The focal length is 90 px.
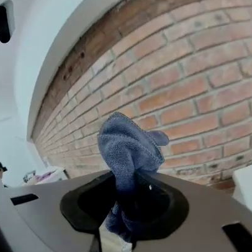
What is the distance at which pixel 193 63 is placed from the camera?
0.206 meters

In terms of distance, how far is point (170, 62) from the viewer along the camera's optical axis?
234 mm

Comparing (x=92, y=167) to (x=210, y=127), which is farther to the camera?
(x=92, y=167)

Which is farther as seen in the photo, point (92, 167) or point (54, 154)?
point (54, 154)

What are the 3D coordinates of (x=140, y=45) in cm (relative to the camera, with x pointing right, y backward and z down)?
(4.9, -25.1, -26.8)

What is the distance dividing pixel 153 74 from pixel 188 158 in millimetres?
316

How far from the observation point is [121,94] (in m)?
0.339

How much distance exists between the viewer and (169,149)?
0.319 meters

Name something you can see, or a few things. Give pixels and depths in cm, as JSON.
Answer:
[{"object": "blue cloth", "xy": [127, 152], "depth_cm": 9.6}]

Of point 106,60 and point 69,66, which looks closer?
point 106,60

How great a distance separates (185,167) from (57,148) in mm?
1043

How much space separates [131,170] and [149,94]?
0.261 meters

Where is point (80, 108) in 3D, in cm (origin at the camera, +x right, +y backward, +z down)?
(-24.4, -46.7, -9.5)

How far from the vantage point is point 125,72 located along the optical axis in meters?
0.305

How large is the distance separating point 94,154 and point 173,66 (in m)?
0.561

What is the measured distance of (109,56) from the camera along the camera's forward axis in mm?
309

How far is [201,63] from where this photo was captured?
0.641 ft

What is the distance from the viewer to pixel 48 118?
28.85 inches
